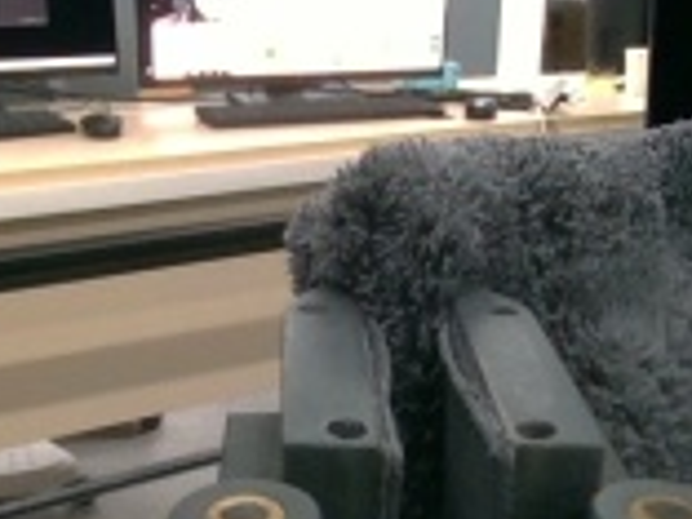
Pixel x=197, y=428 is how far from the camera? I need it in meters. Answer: 2.124 m
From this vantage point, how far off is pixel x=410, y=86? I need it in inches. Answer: 77.1 in
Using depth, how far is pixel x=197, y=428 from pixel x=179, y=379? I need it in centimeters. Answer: 63.4 cm
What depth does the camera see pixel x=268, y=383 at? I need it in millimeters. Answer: 1611 mm
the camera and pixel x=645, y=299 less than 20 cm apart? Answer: Yes
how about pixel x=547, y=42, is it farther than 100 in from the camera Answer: Yes
